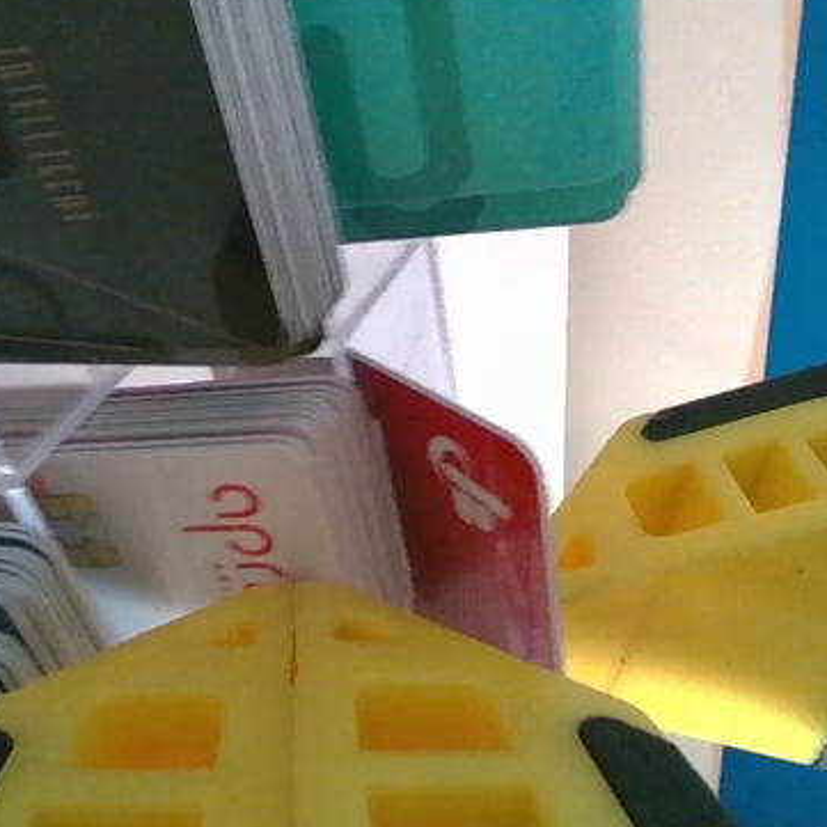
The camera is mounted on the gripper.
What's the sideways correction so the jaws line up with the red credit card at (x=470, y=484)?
right: 16 mm
